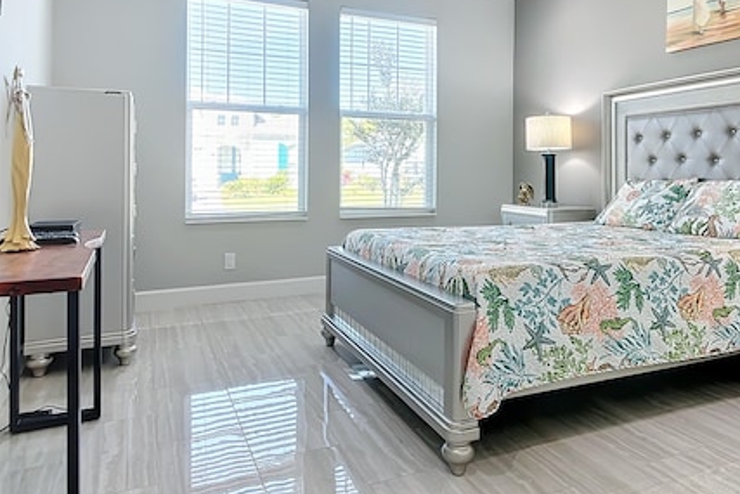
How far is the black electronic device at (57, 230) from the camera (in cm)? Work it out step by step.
Edges: (31, 233), (79, 231)
True span ≈ 18.4 cm
Apparent span = √((79 - 31)² + (233 - 231)²) = 48 px
Focal length ≈ 590 px
Distance from the camera = focal length · true span / apparent span = 590 · 18.4 / 48 = 226.2 cm
